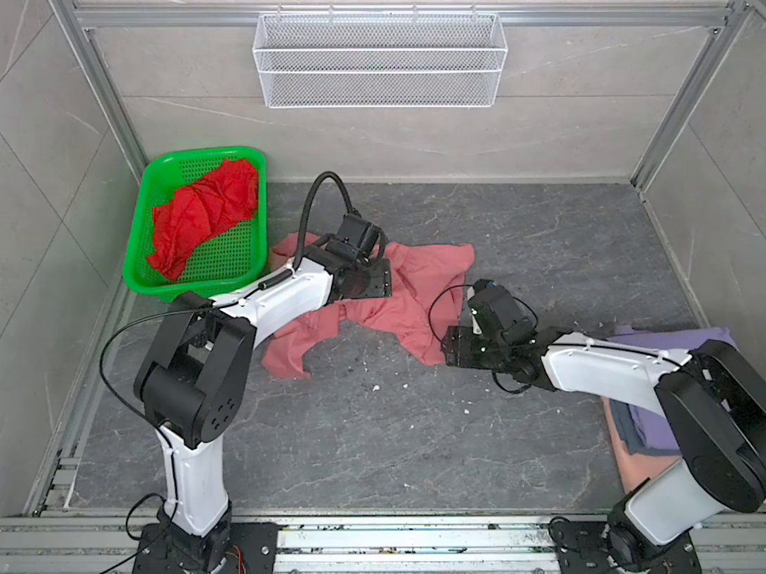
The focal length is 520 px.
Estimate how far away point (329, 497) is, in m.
0.80
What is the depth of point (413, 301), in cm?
97.0
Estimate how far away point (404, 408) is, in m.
0.89
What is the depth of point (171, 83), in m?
1.06
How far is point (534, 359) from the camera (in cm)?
66.7
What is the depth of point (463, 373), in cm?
93.0
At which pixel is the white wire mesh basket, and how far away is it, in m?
(299, 66), 0.898 m
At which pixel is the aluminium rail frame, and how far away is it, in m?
(395, 558), 0.754 m
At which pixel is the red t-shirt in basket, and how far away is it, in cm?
(232, 191), 114.7 cm
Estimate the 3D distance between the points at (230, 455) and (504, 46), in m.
0.82
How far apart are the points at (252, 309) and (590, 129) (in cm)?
91.9
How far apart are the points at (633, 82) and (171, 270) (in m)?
1.01
